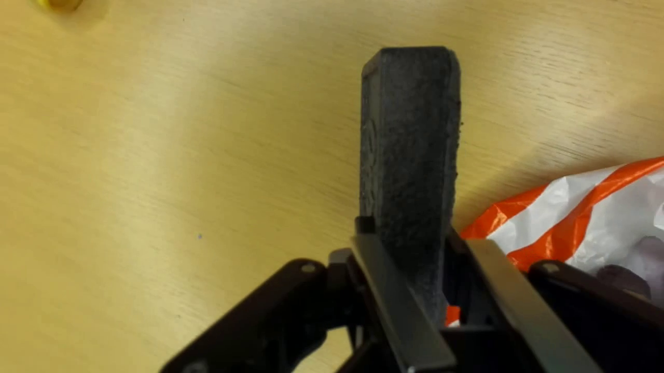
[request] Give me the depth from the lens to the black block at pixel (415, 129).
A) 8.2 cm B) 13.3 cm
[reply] B) 13.3 cm
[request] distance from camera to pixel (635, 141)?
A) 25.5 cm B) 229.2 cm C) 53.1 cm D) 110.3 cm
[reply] A) 25.5 cm
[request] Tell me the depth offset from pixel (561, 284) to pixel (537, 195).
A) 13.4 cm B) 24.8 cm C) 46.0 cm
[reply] A) 13.4 cm
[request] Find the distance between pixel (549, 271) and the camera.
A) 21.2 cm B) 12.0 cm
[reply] B) 12.0 cm
